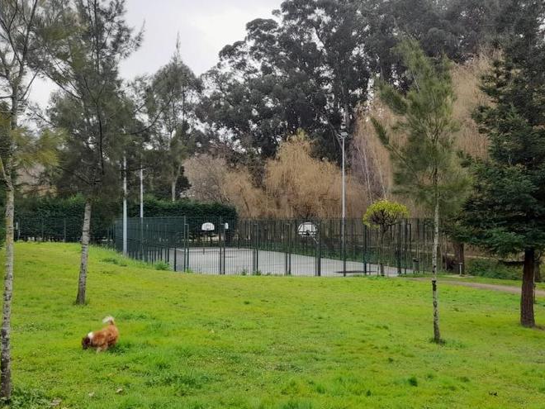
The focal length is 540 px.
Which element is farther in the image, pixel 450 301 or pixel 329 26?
pixel 329 26

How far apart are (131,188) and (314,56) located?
42.5 m

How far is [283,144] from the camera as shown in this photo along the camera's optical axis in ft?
142

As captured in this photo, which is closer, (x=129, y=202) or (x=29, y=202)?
(x=29, y=202)

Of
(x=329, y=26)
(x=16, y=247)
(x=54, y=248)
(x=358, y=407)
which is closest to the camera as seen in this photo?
(x=358, y=407)

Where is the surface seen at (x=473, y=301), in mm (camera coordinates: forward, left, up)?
(15445, -5912, -2842)

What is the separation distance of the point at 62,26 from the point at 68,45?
7.31 feet

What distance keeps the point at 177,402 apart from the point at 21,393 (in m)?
1.57

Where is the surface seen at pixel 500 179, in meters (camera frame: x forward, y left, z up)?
(10.99, -4.79, 0.52)

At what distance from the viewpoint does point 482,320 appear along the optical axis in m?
12.1

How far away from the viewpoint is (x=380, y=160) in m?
32.5

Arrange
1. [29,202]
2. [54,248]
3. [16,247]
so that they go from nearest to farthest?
[29,202], [16,247], [54,248]

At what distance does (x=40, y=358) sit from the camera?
22.7ft

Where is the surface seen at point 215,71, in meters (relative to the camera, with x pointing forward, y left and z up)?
(58.40, 6.14, 14.33)

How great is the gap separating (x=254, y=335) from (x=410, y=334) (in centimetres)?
298

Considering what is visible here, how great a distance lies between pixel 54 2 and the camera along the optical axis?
9.20m

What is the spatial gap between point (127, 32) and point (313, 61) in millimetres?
43378

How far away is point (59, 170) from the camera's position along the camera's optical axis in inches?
447

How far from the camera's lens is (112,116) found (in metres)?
11.6

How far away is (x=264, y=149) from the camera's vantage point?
171 ft

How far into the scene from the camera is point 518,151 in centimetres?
1145

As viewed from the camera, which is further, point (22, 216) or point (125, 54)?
point (22, 216)

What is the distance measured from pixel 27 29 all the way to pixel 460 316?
10.6m
